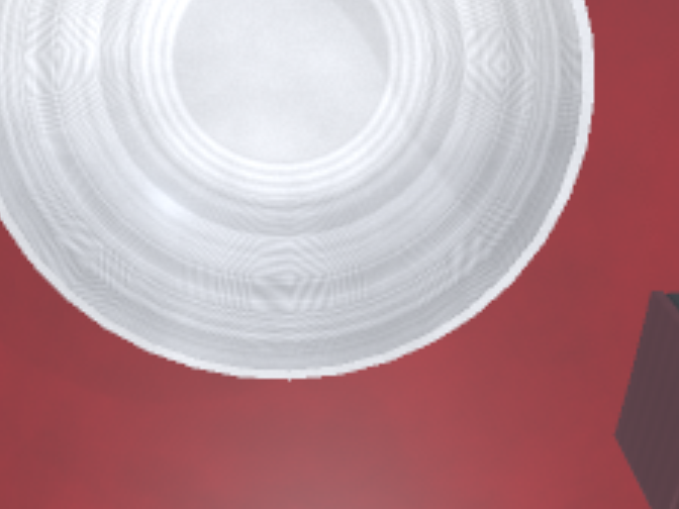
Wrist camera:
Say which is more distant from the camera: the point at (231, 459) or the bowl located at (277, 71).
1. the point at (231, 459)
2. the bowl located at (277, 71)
1

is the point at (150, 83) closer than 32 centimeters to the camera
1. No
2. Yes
2

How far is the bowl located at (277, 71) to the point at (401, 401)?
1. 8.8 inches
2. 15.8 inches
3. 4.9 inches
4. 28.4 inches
3

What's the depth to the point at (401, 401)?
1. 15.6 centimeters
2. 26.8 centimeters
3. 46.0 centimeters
2

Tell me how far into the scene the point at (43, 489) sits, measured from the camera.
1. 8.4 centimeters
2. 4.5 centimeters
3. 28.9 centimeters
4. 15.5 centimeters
3

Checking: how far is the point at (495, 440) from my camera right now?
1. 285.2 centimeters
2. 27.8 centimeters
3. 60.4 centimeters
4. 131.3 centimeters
2

